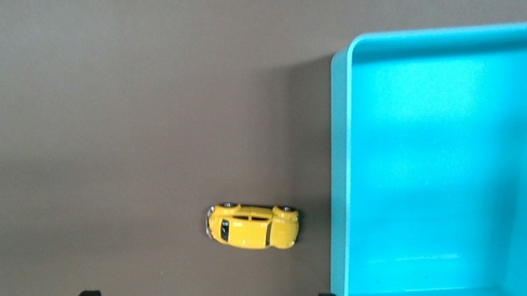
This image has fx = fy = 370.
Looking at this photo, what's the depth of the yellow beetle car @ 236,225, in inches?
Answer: 16.2
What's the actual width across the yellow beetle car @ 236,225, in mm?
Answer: 49
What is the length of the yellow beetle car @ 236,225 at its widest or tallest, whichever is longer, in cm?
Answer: 10.8
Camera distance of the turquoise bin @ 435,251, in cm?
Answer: 45.3
